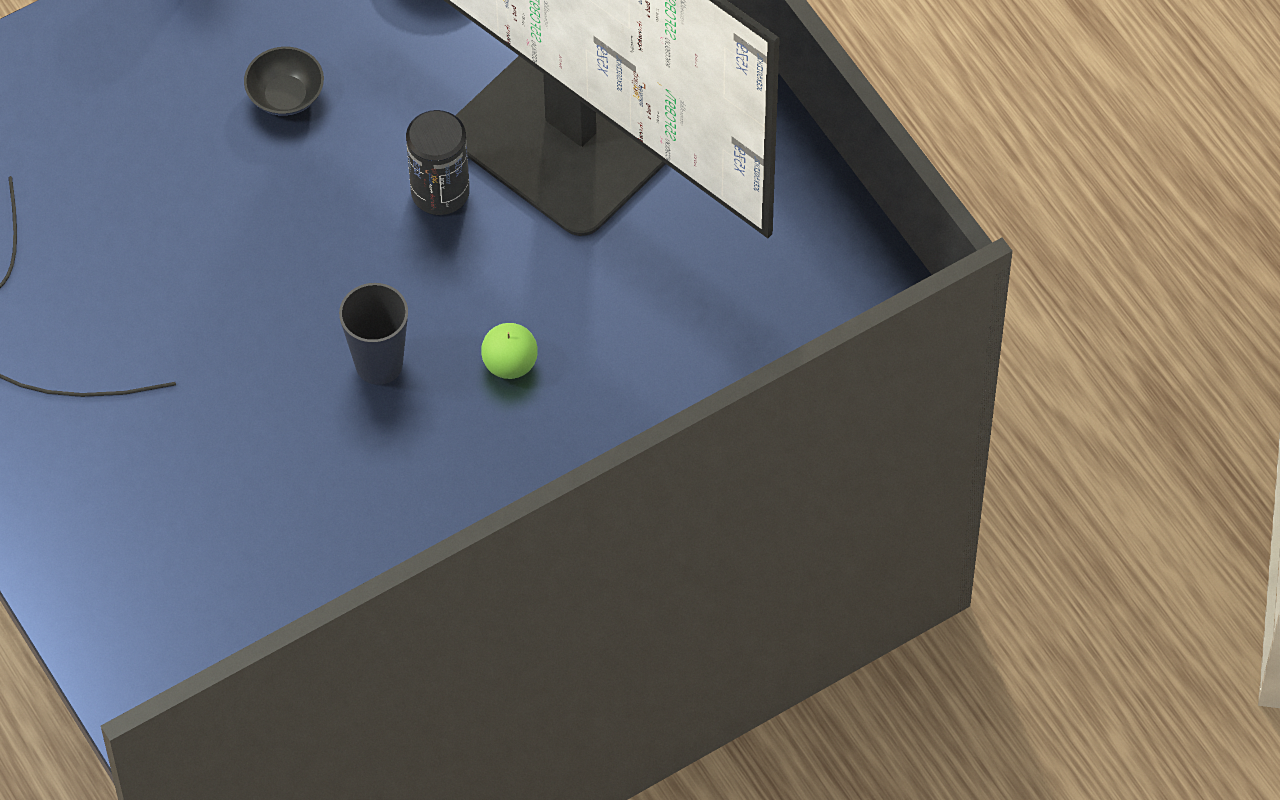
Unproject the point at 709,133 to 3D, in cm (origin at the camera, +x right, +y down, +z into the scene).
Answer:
(7.4, -28.5, 510.6)

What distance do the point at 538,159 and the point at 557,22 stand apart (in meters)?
0.243

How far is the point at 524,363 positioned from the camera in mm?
5210

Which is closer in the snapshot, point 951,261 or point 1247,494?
point 951,261

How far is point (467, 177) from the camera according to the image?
209.66 inches

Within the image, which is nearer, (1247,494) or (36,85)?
(36,85)

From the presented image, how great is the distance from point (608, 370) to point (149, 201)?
0.561 meters

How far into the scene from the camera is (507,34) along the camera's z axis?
5287 mm

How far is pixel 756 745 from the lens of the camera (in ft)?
18.820

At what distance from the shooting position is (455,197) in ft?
17.470

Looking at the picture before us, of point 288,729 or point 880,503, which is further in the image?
point 880,503

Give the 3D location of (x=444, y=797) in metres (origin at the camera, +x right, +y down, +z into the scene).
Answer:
(-0.221, 0.449, 5.398)

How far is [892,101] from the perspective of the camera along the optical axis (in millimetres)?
6191

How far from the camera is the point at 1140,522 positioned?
588.3cm

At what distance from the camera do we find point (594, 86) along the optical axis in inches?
205.68

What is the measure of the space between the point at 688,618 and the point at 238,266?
0.641 m

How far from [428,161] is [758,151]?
16.08 inches
